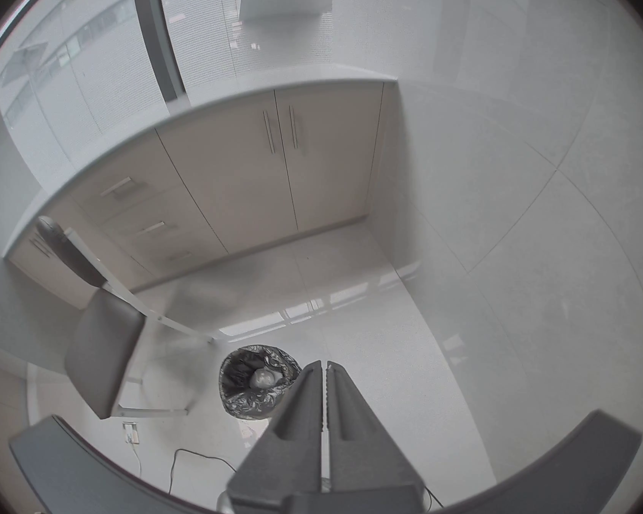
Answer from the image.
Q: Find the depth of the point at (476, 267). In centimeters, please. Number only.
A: 50.4
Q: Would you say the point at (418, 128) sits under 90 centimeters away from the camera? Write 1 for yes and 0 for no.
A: 1
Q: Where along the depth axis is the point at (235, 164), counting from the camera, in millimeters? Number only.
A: 628
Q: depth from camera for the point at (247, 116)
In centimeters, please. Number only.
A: 51.4
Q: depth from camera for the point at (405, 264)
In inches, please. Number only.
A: 35.4
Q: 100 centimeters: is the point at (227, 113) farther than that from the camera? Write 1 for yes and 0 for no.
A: 0
